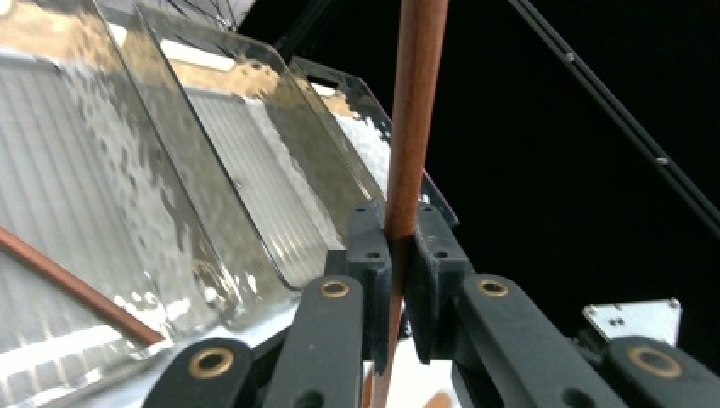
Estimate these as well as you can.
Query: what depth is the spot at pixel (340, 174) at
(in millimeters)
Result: 385 millimeters.
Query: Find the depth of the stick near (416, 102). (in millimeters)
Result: 72 millimeters.
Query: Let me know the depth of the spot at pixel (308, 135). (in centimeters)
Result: 40.0 centimeters.
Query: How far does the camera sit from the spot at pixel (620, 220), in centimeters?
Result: 106.0 centimeters.
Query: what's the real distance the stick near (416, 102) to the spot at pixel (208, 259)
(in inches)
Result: 6.9 inches.
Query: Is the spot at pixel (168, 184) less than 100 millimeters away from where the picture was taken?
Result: No.
